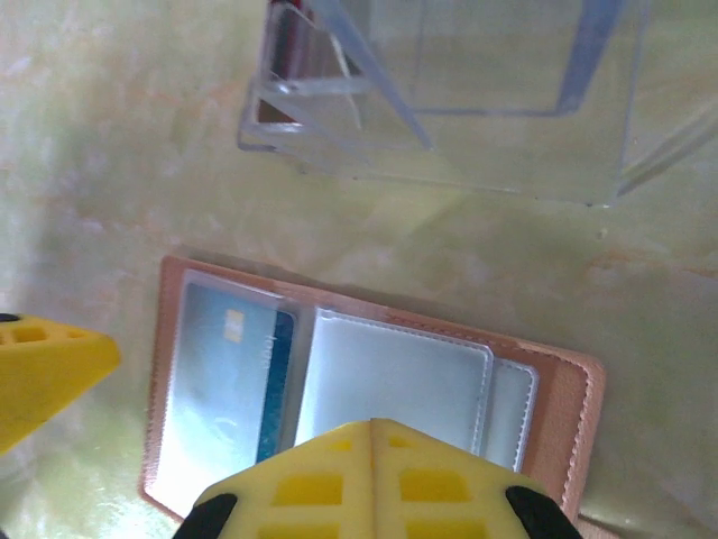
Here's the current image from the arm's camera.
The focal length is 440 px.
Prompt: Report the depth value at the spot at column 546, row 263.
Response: approx. 4.4 inches

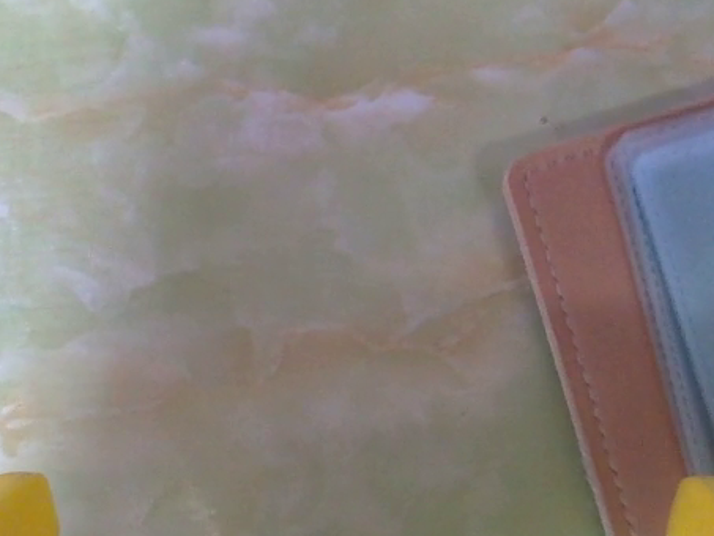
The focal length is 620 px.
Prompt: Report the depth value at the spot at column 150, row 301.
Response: approx. 4.7 inches

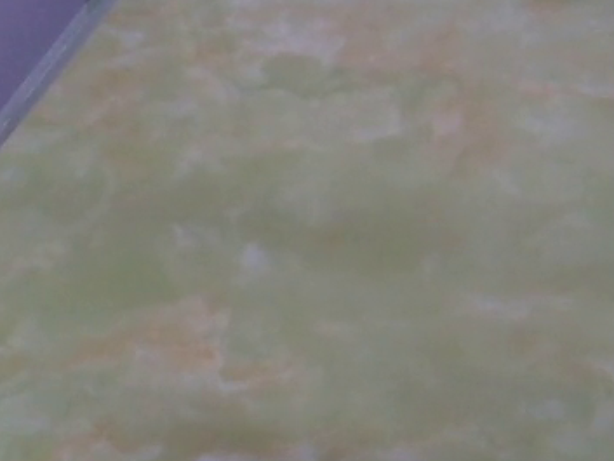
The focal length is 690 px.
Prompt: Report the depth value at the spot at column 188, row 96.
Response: approx. 11.6 inches

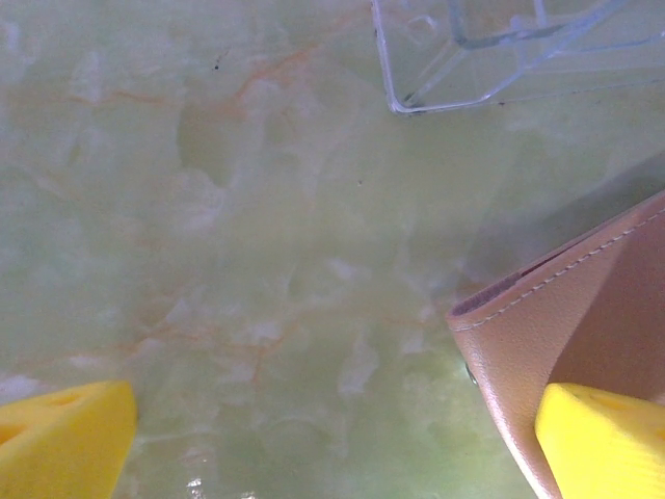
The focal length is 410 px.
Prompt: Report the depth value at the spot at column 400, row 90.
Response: approx. 3.9 inches

